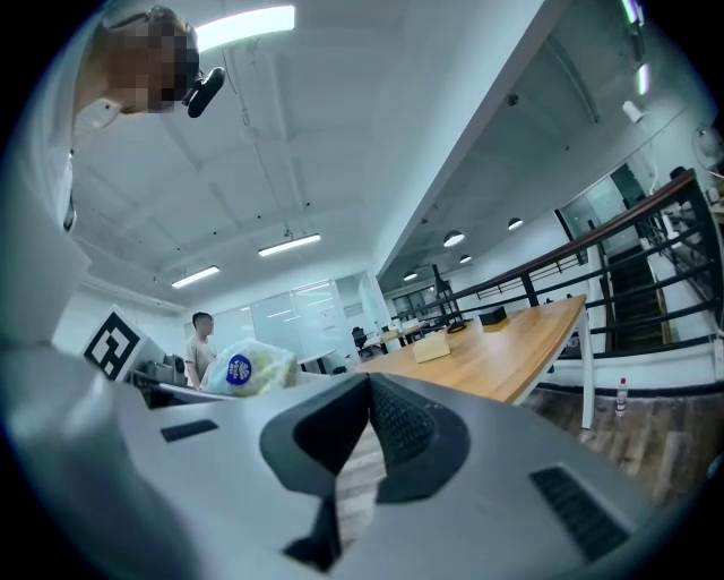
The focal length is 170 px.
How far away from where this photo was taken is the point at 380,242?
362.1 cm

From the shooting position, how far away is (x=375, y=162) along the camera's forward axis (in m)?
2.636

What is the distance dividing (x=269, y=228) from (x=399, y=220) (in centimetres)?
275.0

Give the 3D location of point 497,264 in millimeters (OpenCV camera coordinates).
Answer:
(5691, -1082, 6249)

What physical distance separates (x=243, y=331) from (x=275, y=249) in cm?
235.3

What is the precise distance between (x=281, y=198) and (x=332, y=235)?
1795mm

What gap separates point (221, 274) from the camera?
12.835 ft

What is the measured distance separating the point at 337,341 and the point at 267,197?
345.6 centimetres

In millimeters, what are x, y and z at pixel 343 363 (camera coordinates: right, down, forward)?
(-513, 1727, 3807)

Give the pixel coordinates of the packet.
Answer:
(249, 368)

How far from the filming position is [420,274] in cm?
705.5

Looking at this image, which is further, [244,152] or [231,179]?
[231,179]

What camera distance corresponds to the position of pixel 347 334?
399.4 centimetres

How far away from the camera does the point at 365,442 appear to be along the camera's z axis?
1.228 metres

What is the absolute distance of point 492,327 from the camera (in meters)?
0.789

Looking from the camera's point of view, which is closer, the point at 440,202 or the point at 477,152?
the point at 477,152

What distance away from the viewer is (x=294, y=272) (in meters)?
4.234

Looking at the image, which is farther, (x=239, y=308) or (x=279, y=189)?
(x=239, y=308)
